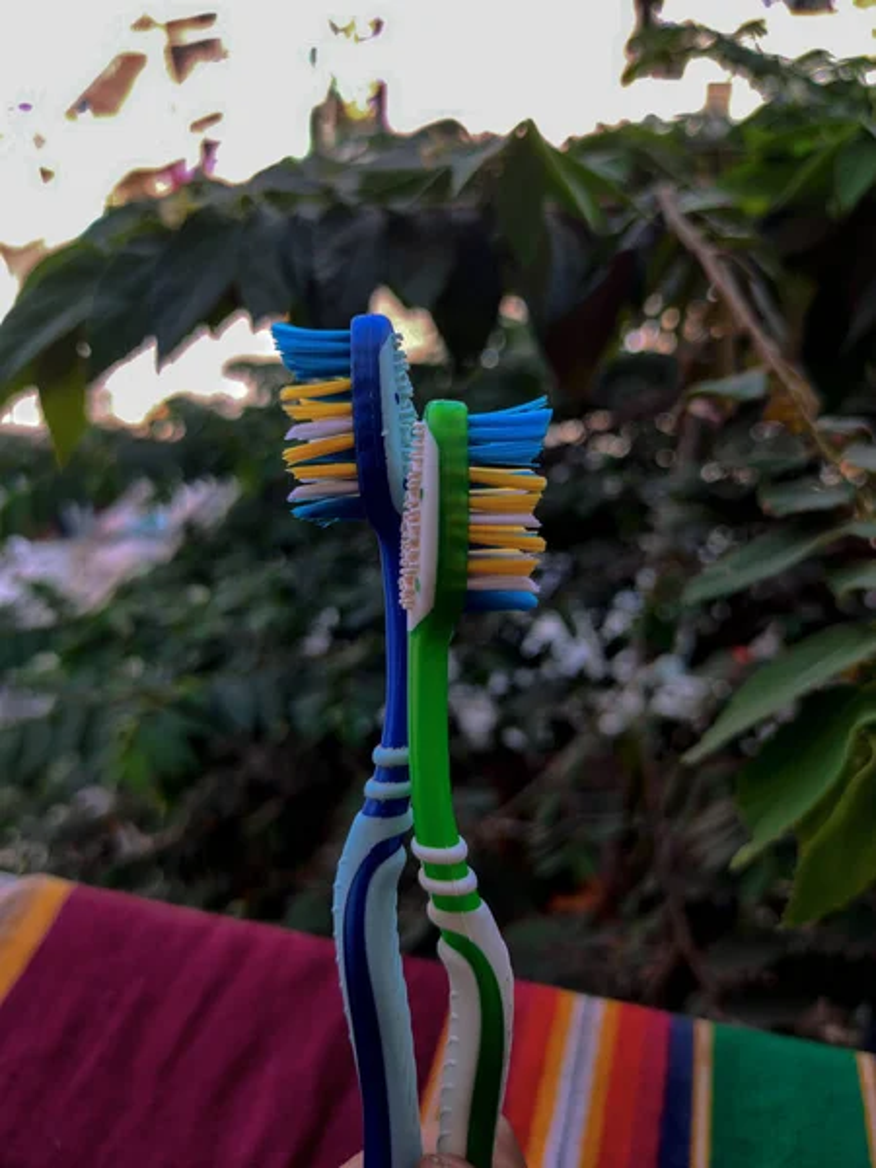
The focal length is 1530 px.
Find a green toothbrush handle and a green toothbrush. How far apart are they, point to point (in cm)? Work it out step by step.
Green toothbrush handle: pixel (456, 921), depth ~ 21.8 cm
Green toothbrush: pixel (437, 592), depth ~ 21.6 cm
Difference in the image plane ~ 4.7 cm
Depth difference = 21.8 - 21.6 = 0.2 cm
Distance = sqrt(difference in the image plane**2 + depth difference**2) = sqrt(4.7**2 + 0.2**2) = 4.7 cm
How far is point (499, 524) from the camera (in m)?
0.218
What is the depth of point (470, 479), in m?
0.217
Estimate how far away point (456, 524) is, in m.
0.213
